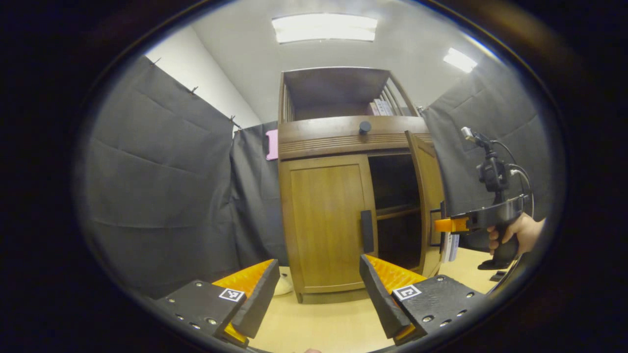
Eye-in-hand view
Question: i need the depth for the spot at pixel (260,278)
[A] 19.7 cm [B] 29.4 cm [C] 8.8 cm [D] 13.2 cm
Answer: C

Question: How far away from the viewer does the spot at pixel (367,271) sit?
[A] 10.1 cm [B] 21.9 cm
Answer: A

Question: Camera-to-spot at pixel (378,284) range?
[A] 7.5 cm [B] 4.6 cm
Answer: A

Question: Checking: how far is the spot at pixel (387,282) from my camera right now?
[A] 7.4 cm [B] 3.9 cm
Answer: A

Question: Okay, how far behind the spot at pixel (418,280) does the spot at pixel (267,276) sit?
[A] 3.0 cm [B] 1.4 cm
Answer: A

